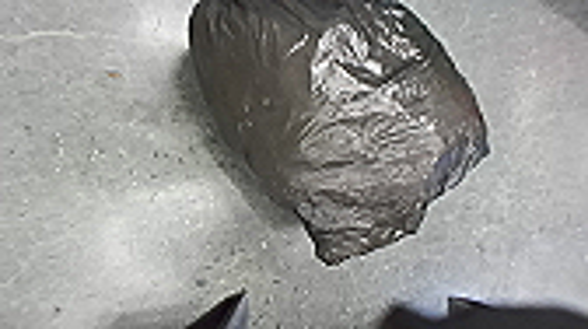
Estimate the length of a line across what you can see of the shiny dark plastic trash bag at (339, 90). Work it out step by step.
Real size ≈ 23.5 cm
Edge pixels: (249, 162), (422, 25)
Size in pixels = √((422 − 249)² + (162 − 25)²) = 221 px
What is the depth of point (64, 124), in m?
0.381
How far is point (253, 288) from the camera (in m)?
0.486
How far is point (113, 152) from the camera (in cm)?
40.4
